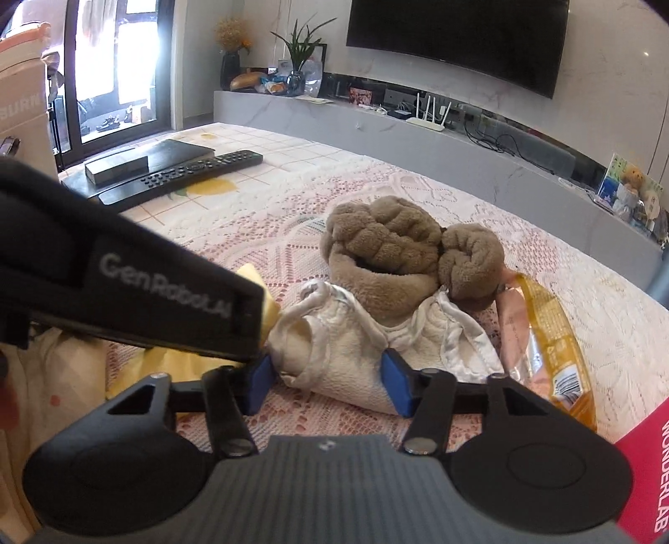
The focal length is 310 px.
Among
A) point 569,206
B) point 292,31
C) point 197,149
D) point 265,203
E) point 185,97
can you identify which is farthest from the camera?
point 185,97

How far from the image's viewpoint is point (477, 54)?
1.114m

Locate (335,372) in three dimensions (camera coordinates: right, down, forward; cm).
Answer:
(0.3, 4.1, 14.1)

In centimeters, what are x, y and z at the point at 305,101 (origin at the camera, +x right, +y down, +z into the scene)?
(-14.7, -106.9, 161.5)

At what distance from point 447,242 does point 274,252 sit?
0.125m

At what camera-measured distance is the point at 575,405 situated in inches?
4.03

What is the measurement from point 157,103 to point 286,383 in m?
2.638

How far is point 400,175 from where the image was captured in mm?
411

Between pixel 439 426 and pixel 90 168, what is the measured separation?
44.3 cm

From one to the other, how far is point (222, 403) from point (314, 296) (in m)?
0.088

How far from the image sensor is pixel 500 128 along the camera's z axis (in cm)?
134.3

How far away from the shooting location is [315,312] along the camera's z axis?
152 mm

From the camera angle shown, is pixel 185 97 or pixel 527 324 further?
pixel 185 97

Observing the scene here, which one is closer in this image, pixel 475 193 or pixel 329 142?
pixel 475 193

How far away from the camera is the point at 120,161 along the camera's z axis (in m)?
0.307

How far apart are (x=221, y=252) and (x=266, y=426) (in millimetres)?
142

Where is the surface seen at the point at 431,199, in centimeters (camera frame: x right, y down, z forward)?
(12.4, -10.2, 36.1)

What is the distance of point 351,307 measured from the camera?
5.93 inches

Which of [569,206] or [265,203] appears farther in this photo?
[569,206]

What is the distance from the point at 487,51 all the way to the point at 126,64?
9.868ft

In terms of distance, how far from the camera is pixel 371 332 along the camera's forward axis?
14.8cm

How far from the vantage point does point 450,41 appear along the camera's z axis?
3.761 ft

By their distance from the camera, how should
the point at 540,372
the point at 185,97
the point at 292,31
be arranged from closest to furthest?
the point at 540,372 < the point at 292,31 < the point at 185,97
